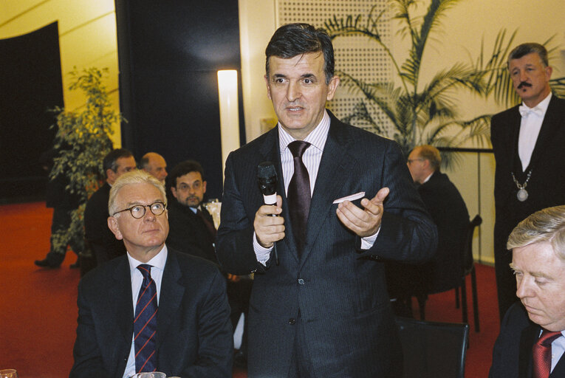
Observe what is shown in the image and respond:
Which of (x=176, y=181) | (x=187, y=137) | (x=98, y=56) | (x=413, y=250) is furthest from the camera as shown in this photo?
(x=98, y=56)

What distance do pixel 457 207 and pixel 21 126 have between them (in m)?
13.2

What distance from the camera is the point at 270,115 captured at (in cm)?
747

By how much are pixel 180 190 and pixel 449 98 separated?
4147mm

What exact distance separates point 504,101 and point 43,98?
38.6ft

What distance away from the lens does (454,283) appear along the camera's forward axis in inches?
183

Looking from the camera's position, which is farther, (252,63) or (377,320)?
(252,63)

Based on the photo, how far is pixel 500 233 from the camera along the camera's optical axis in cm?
363

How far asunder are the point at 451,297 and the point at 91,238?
139 inches

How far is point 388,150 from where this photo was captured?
1883 millimetres

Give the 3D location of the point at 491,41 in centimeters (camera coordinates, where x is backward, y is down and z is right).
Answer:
(-720, -170, 241)

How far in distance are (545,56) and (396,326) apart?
91.9 inches

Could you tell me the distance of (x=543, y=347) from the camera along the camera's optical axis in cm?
174

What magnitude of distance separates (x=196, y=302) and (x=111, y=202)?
0.57m

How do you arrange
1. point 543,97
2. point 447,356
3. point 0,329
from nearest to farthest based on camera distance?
point 447,356, point 543,97, point 0,329

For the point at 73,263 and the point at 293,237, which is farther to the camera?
the point at 73,263

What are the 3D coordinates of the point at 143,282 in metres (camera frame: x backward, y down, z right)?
(-2.46, 0.37, -0.55)

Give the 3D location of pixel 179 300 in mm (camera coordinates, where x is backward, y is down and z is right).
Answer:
(-2355, 422, -390)

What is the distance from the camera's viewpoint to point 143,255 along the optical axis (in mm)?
2508

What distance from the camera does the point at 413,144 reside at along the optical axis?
304 inches

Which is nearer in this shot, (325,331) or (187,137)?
(325,331)

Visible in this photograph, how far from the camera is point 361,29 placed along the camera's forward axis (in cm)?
757

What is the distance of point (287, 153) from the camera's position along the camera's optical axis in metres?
1.96
